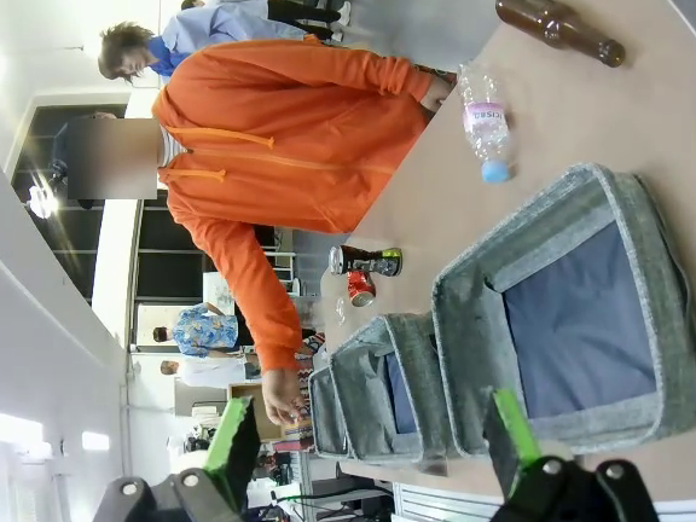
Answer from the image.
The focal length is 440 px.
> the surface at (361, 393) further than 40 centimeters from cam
Yes
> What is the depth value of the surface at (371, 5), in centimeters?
326 centimeters or so.
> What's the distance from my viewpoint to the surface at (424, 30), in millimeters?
Approximately 2410 millimeters.
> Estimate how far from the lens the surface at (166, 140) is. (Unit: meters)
It's about 0.91 meters away.
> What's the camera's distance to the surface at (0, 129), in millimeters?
I'd say 3783 millimeters.
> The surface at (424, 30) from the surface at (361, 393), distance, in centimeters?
About 236 centimeters, straight-line.
